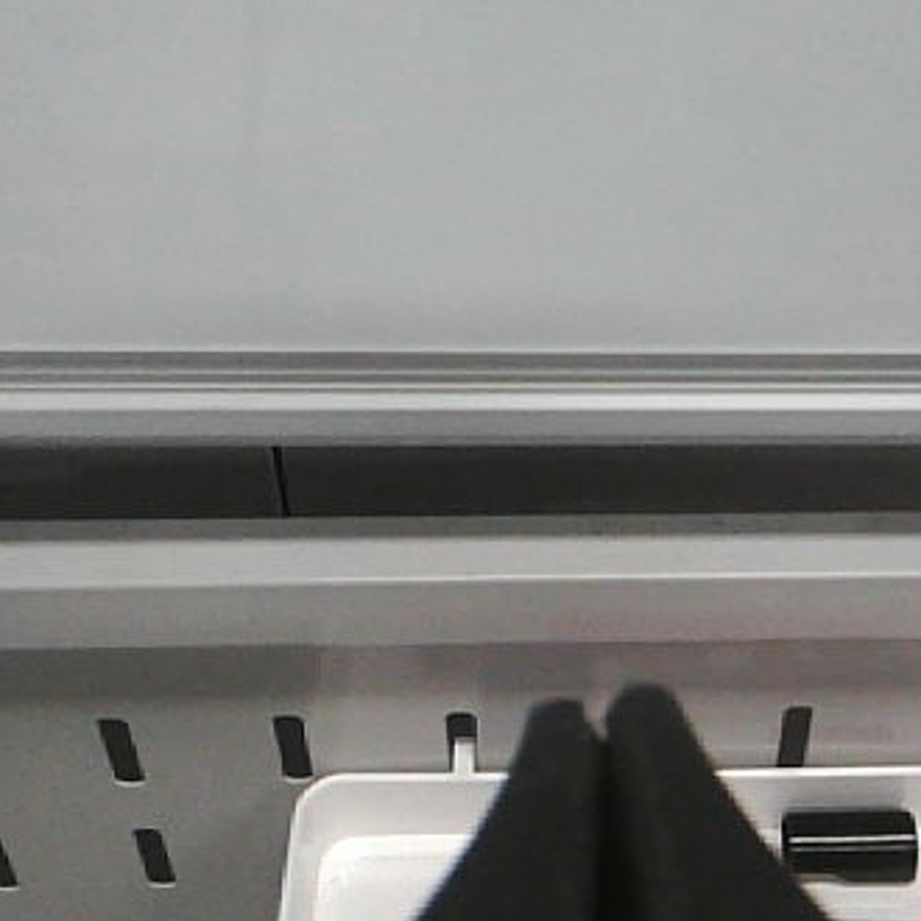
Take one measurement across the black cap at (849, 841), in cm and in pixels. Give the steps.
True span ≈ 1.6 cm
Edges: (849, 810), (849, 880)
Span in pixels = 880 - 810 = 70 px
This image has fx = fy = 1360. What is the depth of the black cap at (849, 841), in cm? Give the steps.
Depth = focal length · true span / span in pixels = 1360 · 1.6 / 70 = 31.1 cm
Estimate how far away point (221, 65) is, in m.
0.227
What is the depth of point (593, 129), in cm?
23.8
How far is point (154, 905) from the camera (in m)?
0.370
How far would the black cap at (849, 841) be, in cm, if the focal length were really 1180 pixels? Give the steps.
Depth = focal length · true span / span in pixels = 1180 · 1.6 / 70 = 27.0 cm
